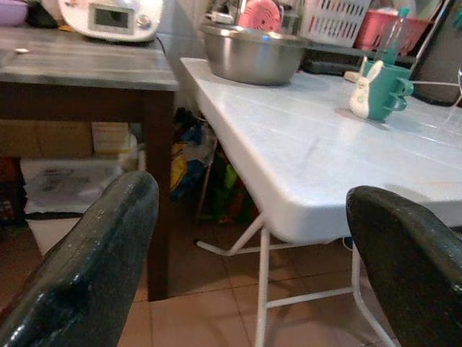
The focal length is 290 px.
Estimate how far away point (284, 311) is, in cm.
99.2
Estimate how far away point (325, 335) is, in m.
0.935
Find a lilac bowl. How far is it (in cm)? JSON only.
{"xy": [13, 11], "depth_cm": 84.1}
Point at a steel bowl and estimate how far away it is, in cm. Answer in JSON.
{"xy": [242, 54], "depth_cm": 61.8}
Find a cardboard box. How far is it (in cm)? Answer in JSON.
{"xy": [24, 139], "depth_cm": 100.9}
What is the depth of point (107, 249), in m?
0.063
